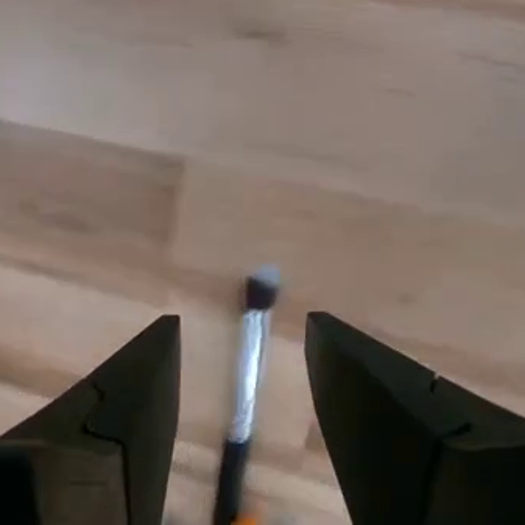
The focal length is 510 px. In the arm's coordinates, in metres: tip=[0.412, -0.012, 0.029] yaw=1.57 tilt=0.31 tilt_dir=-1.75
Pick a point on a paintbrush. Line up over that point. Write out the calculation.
Paintbrush: pixel (243, 355)
Spot straight below the gripper: (279, 276)
Gap right in the picture ≈ -0.009 m
Gap up in the picture ≈ -0.026 m
Picture right, in the arm's axes = (cos(yaw), sin(yaw)) = (cos(1.57), sin(1.57)) = (0.001, 1.000)
Picture up, in the arm's axes = (-sin(yaw), cos(yaw)) = (-1.000, 0.001)
Move = gap right · picture right + gap up · picture up = -0.009 · (0.001, 1.000) + (-0.026) · (-1.000, 0.001) = (0.026, -0.009) m
Goal = tip + move = (0.412, -0.012) + (0.026, -0.009) = (0.438, -0.021) m
Length of the move = √(0.026² + (-0.009)²) = 0.028 m
Lined up already (within 0.02 m)? 0.028 ≥ 0.02, so no
